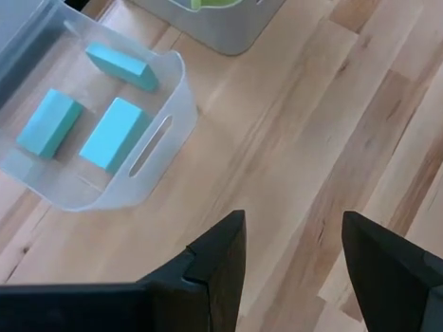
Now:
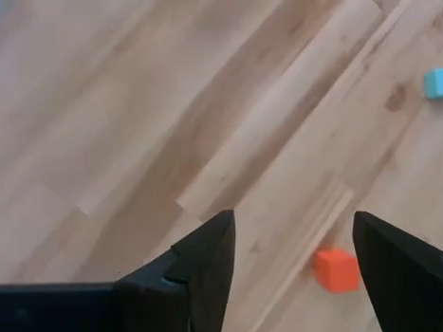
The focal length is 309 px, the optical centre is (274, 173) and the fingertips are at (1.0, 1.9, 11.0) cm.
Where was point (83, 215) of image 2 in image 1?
[241, 316]
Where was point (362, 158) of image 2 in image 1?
out of view
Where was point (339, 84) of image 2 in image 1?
out of view
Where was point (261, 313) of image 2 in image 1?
out of view
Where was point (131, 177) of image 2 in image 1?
[275, 278]
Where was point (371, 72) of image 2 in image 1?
out of view
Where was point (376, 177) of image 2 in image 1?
out of view
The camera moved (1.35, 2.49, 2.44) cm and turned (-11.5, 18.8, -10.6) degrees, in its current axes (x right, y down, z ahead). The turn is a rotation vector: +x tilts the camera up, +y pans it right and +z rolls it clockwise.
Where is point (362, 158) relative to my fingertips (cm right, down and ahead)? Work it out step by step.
In image 1: out of view, so can't triangulate
Depth by eye ≈ 31.2 cm
Right of the camera = (x - centre x) * depth / focal length = (362 - 274) * 31.2 / 309 = 8.9 cm
Down from the camera = (y - centre y) * depth / focal length = (158 - 173) * 31.2 / 309 = -1.5 cm
Offset = (right, down, depth) - fingertips = (8.9, -1.5, 31.2) - (1.0, 1.9, 11.0) = (7.9, -3.4, 20.2) cm
Between the fingers? no
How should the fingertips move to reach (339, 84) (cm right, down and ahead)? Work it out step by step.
In image 1: out of view, so can't triangulate
Depth by eye ≈ 30.1 cm
Right of the camera = (x - centre x) * depth / focal length = (339 - 274) * 30.1 / 309 = 6.3 cm
Down from the camera = (y - centre y) * depth / focal length = (84 - 173) * 30.1 / 309 = -8.7 cm
Offset = (right, down, depth) - fingertips = (6.3, -8.7, 30.1) - (1.0, 1.9, 11.0) = (5.3, -10.6, 19.1) cm
Between the fingers? no
